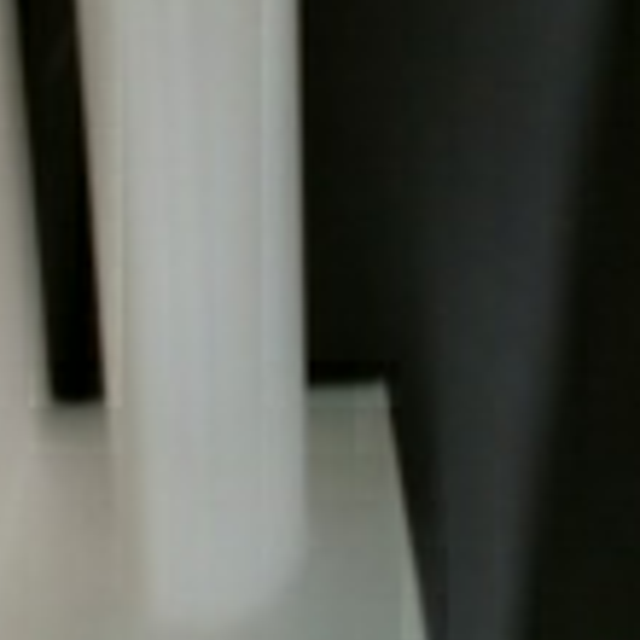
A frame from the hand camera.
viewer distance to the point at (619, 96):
0.083 m
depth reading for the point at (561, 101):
0.083 m
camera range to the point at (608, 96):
0.083 m
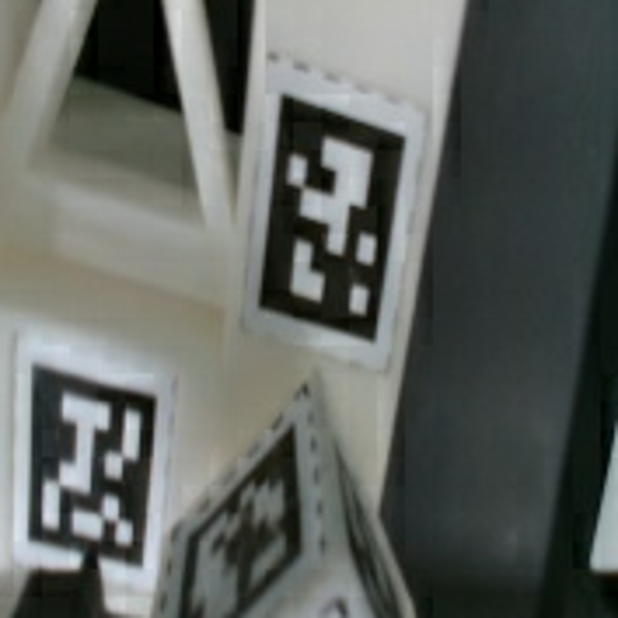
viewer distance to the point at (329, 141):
0.089 m
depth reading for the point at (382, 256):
0.093 m
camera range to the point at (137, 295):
0.098 m
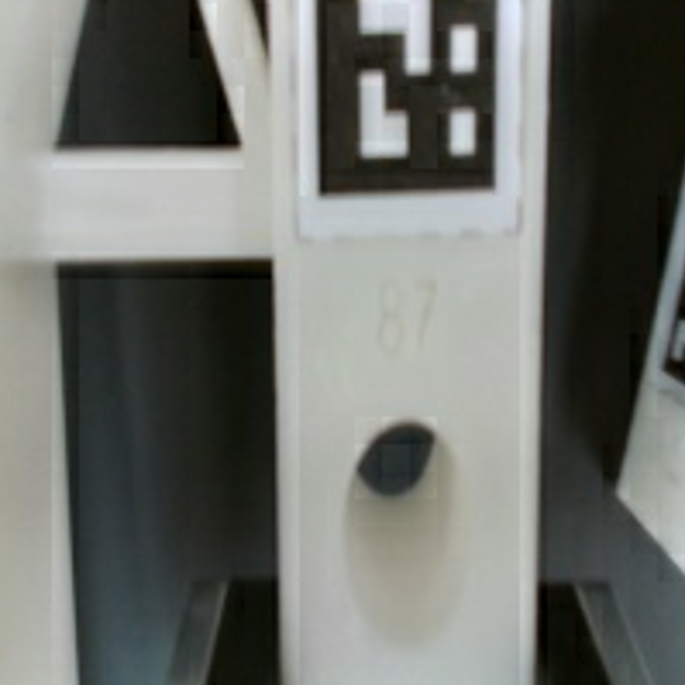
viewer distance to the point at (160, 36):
0.125 m
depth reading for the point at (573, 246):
0.129 m
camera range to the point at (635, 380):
0.133 m
